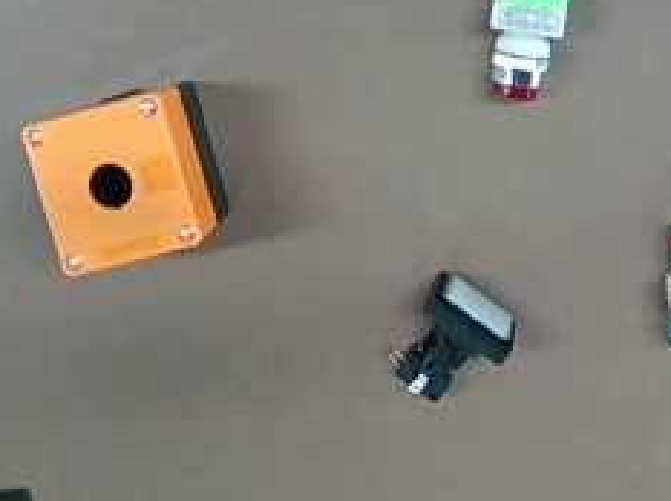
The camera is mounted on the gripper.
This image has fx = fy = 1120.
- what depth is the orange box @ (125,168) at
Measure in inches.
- About 21 inches.
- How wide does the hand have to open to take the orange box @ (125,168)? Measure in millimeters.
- About 84 millimeters.
